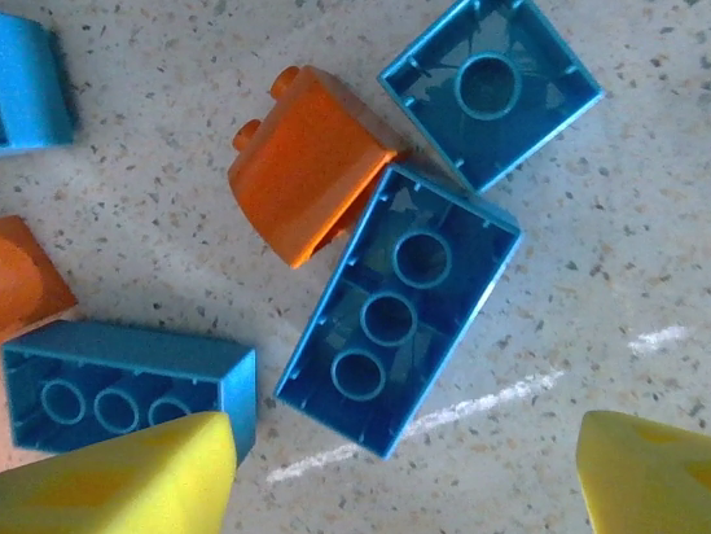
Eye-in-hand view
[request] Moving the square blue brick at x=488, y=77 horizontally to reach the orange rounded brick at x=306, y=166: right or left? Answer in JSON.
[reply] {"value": "left"}
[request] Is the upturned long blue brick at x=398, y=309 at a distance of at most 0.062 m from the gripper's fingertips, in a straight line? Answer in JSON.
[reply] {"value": true}
